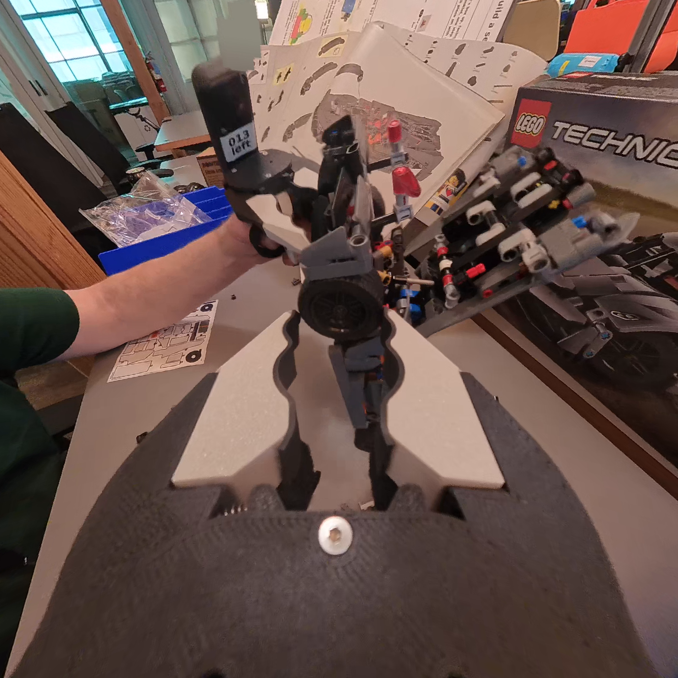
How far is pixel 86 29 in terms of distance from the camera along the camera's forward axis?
3957 mm

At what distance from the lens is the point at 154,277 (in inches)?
16.06

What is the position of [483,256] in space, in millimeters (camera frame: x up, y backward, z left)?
(43, -148, -75)

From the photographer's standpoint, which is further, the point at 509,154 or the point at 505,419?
the point at 509,154

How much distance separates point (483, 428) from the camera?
74 millimetres

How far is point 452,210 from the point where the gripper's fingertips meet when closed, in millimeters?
87

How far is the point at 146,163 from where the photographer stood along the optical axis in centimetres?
171.2

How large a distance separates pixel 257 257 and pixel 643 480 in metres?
0.478

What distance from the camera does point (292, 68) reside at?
48.2 centimetres

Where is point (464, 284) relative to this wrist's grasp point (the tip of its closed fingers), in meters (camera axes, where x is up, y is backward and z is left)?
(0.014, 0.000, -0.067)

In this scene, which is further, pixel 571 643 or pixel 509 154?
pixel 509 154

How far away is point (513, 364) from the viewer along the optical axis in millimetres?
373

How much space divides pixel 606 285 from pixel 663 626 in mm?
273

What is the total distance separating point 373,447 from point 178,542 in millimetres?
209

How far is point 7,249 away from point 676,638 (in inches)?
44.08

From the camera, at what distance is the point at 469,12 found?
34.9 centimetres

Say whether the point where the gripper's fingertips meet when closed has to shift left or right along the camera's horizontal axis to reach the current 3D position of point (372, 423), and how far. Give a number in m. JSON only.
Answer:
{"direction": "right", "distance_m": 0.023}

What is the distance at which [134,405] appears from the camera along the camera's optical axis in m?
0.402

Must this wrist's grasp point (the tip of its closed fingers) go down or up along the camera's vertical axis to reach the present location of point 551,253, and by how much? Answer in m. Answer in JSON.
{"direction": "up", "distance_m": 0.022}

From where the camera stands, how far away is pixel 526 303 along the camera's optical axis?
38.1cm

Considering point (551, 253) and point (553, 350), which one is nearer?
point (551, 253)

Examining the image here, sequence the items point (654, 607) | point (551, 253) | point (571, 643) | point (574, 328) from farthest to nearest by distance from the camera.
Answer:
point (574, 328), point (654, 607), point (551, 253), point (571, 643)

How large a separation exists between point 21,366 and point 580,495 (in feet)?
2.205

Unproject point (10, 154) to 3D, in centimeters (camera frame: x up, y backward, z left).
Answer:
(66.3, -102.4, 118.4)

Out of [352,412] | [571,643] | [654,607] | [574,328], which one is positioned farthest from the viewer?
[574,328]

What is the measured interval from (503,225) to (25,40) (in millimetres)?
6438

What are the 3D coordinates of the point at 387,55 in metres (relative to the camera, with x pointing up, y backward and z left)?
(0.381, -0.382, -0.065)
